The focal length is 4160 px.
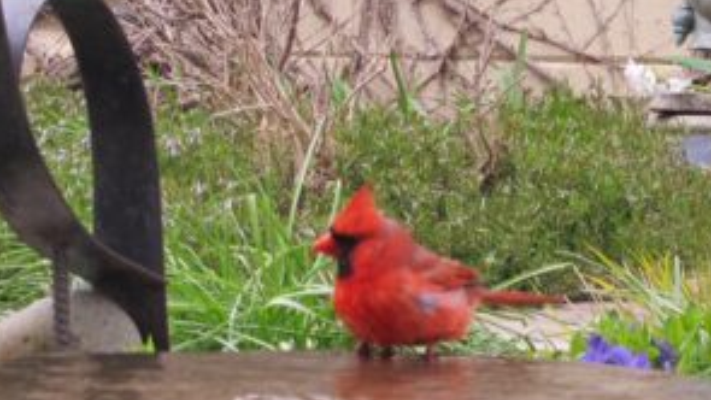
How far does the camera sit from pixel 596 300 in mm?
10218

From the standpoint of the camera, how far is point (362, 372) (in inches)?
210

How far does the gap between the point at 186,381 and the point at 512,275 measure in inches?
220

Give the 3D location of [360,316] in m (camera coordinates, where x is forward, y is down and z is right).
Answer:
(5.39, 0.15, 0.01)

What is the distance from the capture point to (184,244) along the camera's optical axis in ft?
32.1

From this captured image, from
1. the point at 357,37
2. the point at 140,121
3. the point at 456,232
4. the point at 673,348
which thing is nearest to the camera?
the point at 140,121

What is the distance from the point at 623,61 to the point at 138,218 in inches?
411

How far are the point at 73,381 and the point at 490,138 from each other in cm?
670

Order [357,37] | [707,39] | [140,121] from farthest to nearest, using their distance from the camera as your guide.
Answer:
[357,37] > [707,39] > [140,121]

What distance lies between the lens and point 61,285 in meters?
5.57

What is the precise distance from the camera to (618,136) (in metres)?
12.8

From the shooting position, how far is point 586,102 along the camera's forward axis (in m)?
14.1

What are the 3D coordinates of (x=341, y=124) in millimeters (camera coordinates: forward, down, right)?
(12044, -220, -42)

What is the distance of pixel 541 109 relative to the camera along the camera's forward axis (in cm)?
1350

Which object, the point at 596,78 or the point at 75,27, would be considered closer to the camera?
the point at 75,27

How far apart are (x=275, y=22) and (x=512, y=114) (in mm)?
790

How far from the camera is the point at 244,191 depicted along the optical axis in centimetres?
1143

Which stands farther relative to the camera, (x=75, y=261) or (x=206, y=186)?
(x=206, y=186)

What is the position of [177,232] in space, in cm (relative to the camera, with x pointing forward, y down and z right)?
(1008, 8, -43)

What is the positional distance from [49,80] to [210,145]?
10.6ft

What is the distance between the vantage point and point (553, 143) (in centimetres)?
1218

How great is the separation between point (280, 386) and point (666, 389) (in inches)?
18.6

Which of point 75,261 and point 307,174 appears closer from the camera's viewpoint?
point 75,261
